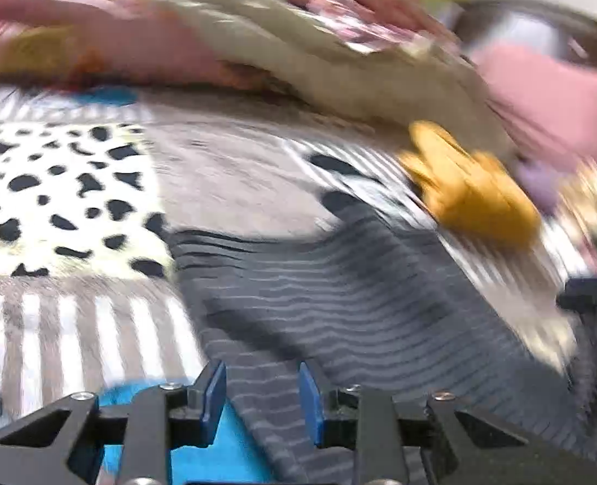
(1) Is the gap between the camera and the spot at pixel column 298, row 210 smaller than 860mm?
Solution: yep
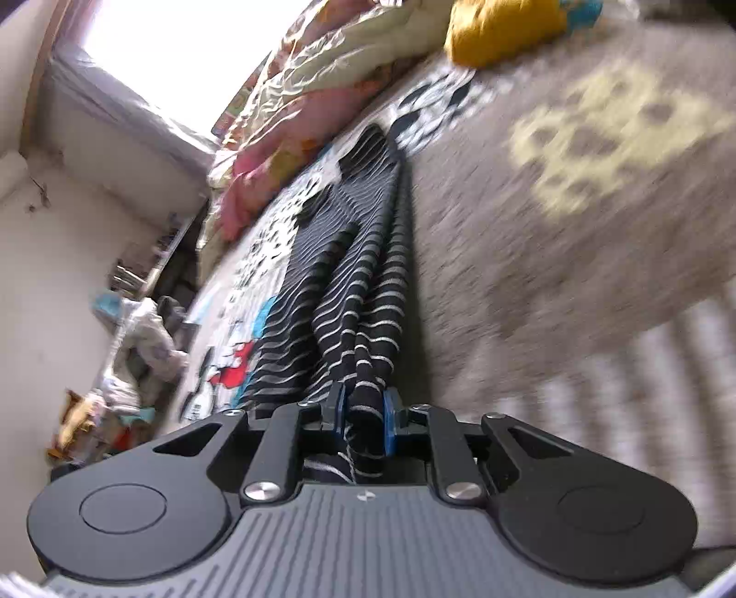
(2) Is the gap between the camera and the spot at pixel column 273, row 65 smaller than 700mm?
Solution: nope
